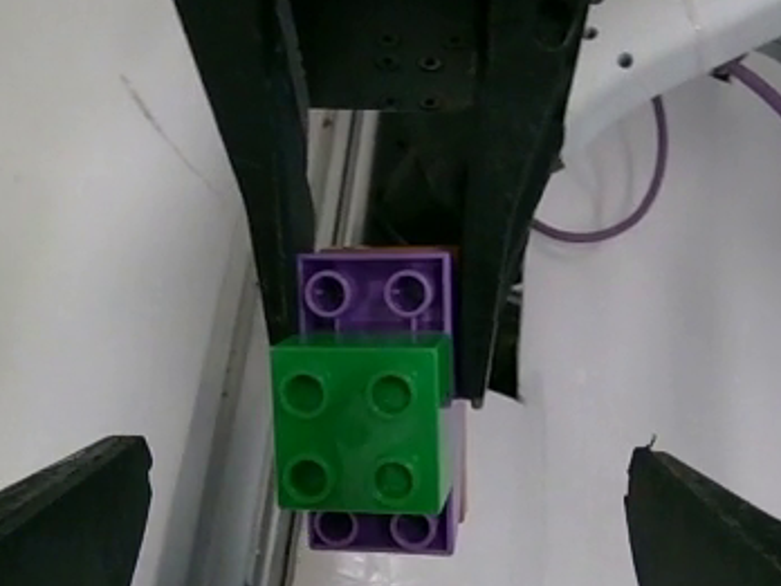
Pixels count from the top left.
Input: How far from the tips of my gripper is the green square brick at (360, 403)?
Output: 0.7 inches
